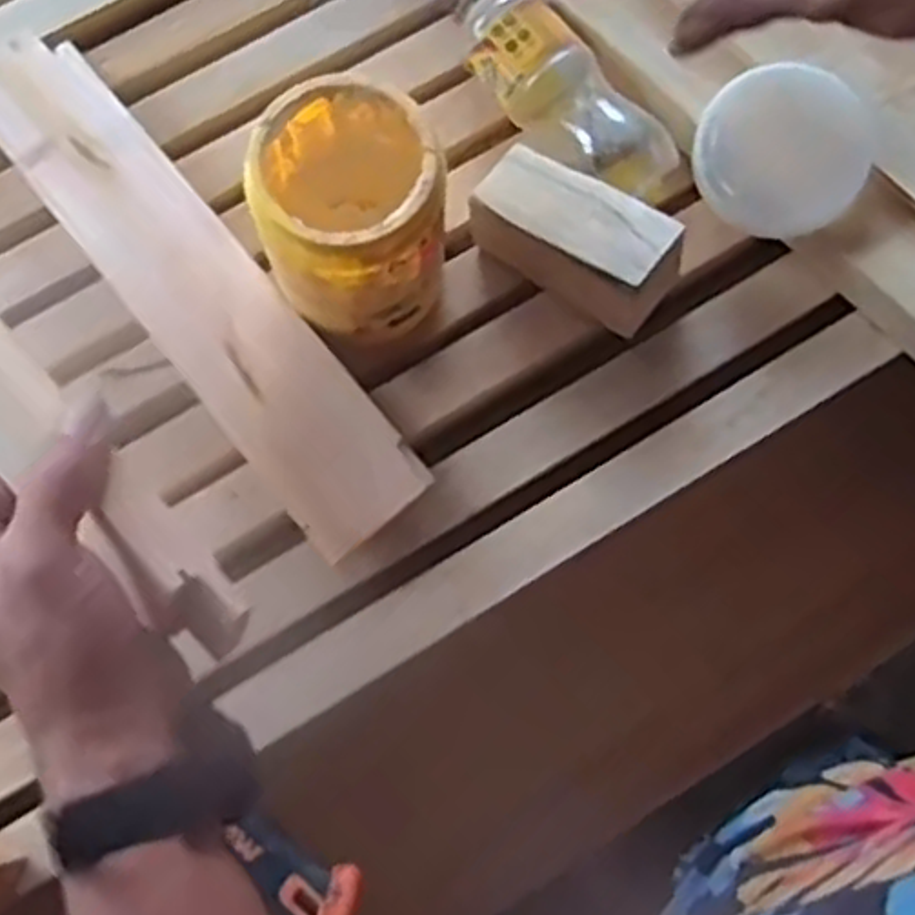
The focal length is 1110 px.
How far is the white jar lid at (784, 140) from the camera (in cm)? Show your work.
Endpoints: (691, 151), (876, 151)
Physical size ≈ 10.1 cm
Size in the image = 876 - 691 = 185 px
Distance from the camera = focal length × physical size / size in the image = 1110 × 10.1 / 185 = 60.6 cm
